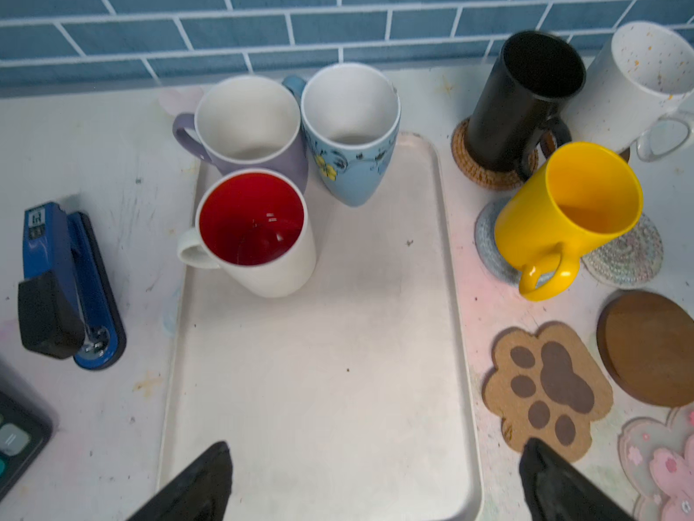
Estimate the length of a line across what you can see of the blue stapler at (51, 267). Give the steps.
True span ≈ 14.7 cm
Opposite edges: (33, 208), (83, 367)
Span in the image = √((83 − 33)² + (367 − 208)²) = 167 px
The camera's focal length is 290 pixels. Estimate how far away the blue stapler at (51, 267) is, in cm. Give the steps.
Distance from the camera = focal length × true span / span in the image = 290 × 14.7 / 167 = 25.5 cm
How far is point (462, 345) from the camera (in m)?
0.288
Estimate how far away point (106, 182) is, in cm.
32.6
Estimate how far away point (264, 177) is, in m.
0.250
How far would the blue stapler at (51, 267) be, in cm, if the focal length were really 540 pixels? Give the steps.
Distance from the camera = focal length × true span / span in the image = 540 × 14.7 / 167 = 47.5 cm
